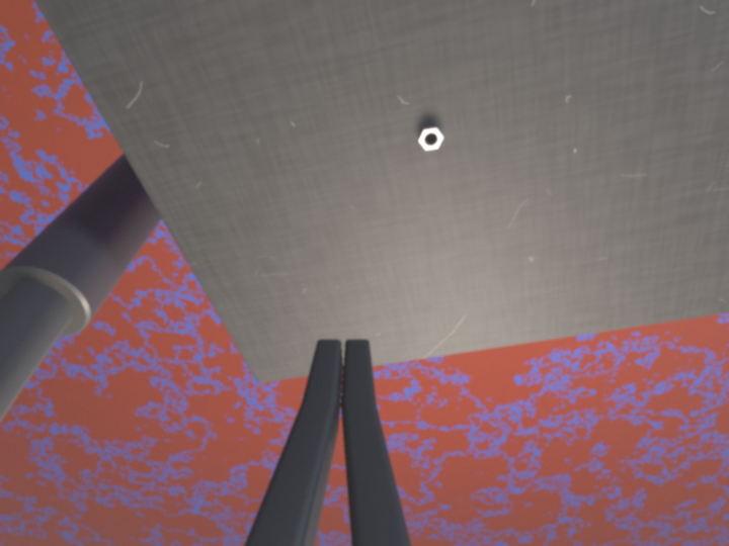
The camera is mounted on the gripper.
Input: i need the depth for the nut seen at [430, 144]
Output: 0.370 meters
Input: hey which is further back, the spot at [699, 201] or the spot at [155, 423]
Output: The spot at [155, 423]
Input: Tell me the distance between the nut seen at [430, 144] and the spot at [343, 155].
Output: 0.069 meters
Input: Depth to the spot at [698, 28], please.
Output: 0.321 meters
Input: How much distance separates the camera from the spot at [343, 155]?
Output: 0.382 meters
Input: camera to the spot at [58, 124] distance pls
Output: 1.203 meters
